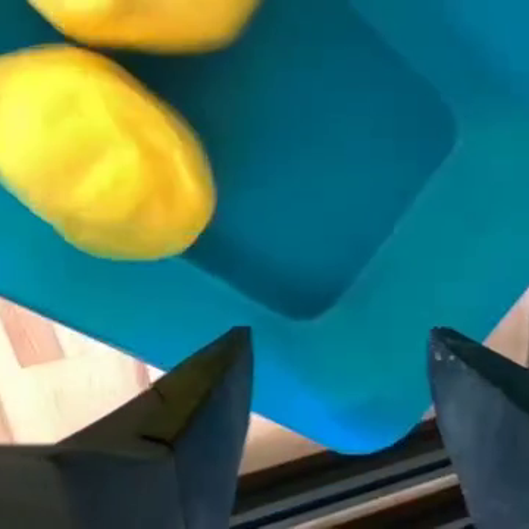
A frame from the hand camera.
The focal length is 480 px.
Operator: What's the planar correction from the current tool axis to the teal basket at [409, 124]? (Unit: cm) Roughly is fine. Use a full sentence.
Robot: The sideways and vertical offset from the gripper's axis to the teal basket at [409, 124] is 3 centimeters to the right and 4 centimeters up.
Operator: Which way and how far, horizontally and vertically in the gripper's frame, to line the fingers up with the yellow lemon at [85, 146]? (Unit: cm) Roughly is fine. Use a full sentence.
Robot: The in-plane displacement from the gripper axis to the yellow lemon at [85, 146] amounts to 6 centimeters to the left and 4 centimeters up.
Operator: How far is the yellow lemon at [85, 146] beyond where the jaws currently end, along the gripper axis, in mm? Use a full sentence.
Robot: The forward distance from the fingertips along the gripper's pointing direction to the yellow lemon at [85, 146] is 21 millimeters.
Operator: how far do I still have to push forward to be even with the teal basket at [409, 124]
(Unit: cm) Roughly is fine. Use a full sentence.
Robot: Projected onto the approach axis, the distance from the fingertips to the teal basket at [409, 124] comes to 10 centimeters.
